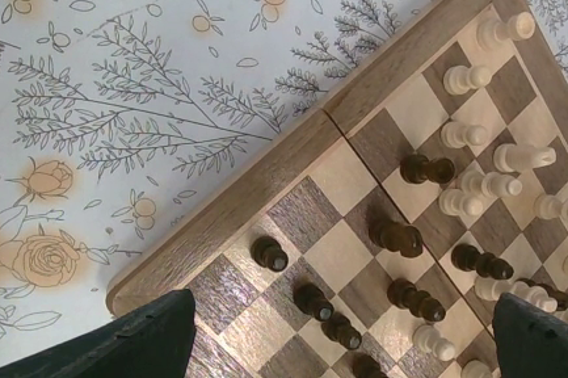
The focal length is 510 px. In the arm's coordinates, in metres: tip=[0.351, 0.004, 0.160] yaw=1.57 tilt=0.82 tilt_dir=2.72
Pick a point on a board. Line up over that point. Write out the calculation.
Board: pixel (314, 192)
Going straight down, the gripper lands at: (246, 244)
Error right in the image: about 0.036 m
Error up in the image: about 0.026 m
Image right, in the arm's axes = (cos(yaw), sin(yaw)) = (cos(1.57), sin(1.57)) = (0.001, 1.000)
Image up, in the arm's axes = (-sin(yaw), cos(yaw)) = (-1.000, 0.001)
Move = error right * image right + error up * image up = 0.036 * (0.001, 1.000) + 0.026 * (-1.000, 0.001) = (-0.026, 0.036) m
New position = tip + move = (0.351, 0.004) + (-0.026, 0.036) = (0.325, 0.040) m
Distance to move = sqrt((-0.026)^2 + 0.036^2) = 0.044 m
Lined up already (within 0.02 m)? 0.044 >= 0.02, so no
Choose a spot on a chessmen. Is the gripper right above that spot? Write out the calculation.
Chessmen: pixel (413, 299)
Going straight down, the gripper lands at: (246, 244)
Error right in the image: about 0.086 m
Error up in the image: about -0.032 m
Image right, in the arm's axes = (cos(yaw), sin(yaw)) = (cos(1.57), sin(1.57)) = (0.001, 1.000)
Image up, in the arm's axes = (-sin(yaw), cos(yaw)) = (-1.000, 0.001)
Move = error right * image right + error up * image up = 0.086 * (0.001, 1.000) + (-0.032) * (-1.000, 0.001) = (0.032, 0.086) m
New position = tip + move = (0.351, 0.004) + (0.032, 0.086) = (0.383, 0.090) m
Distance to move = sqrt(0.032^2 + 0.086^2) = 0.092 m
Lined up (within 0.02 m)? 0.092 >= 0.02, so no
